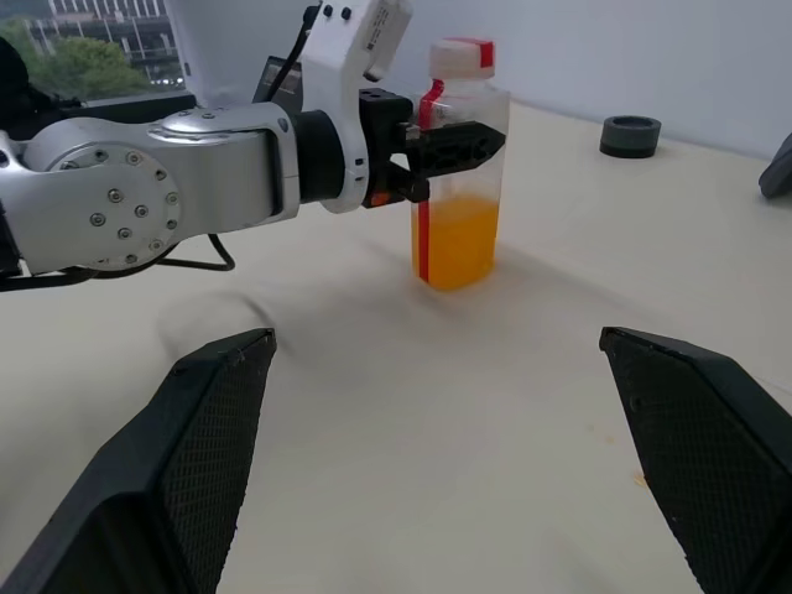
Query: Distance between the bottle near (454, 225) and the white cap near (458, 58) please
Answer in inches. Don't use digits.
Result: Four inches
Query: In this image, is the white cap near (458, 58) narrower than 2.1 inches? Reply YES or NO.
Result: YES
